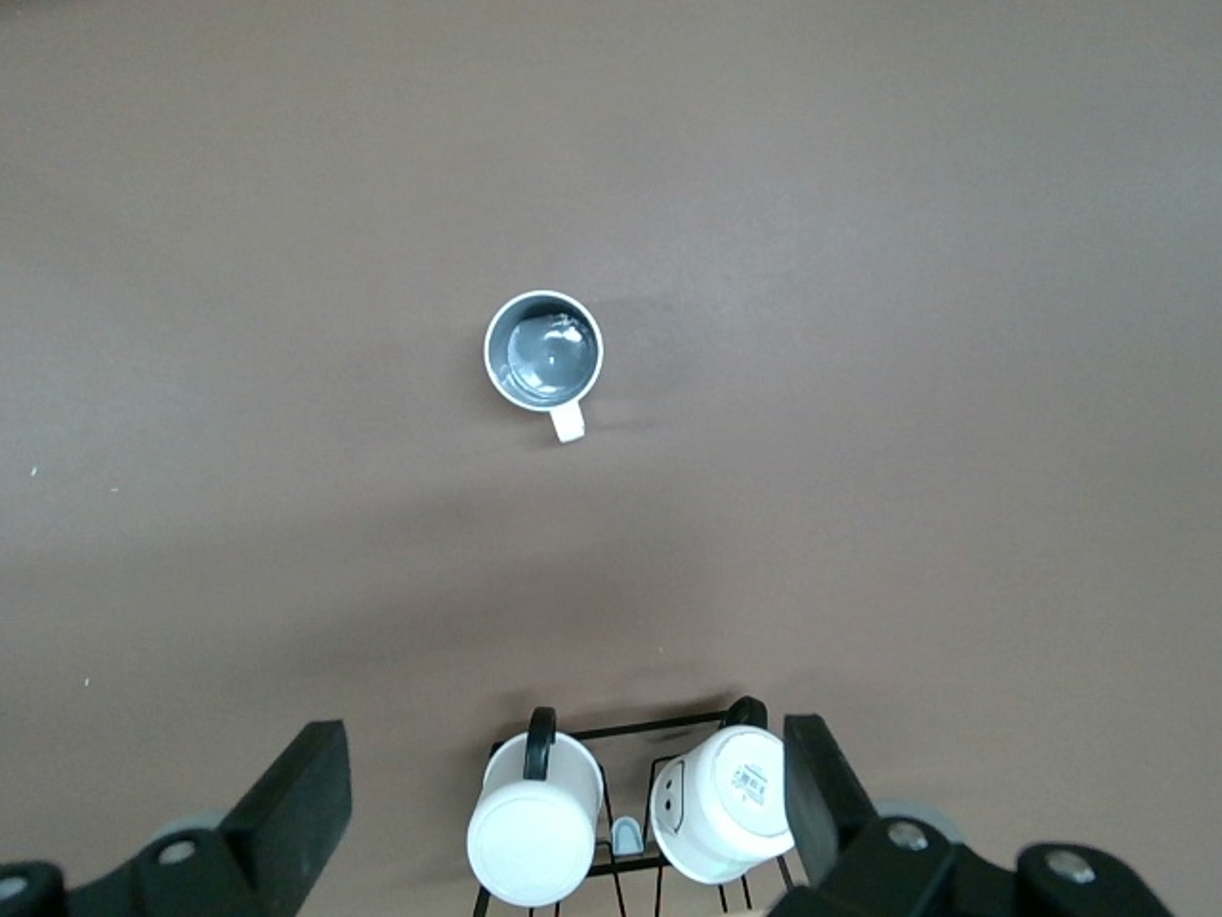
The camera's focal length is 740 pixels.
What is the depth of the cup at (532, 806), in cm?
52.1
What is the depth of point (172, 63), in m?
0.58
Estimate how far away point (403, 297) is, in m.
0.60
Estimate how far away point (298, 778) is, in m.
0.13
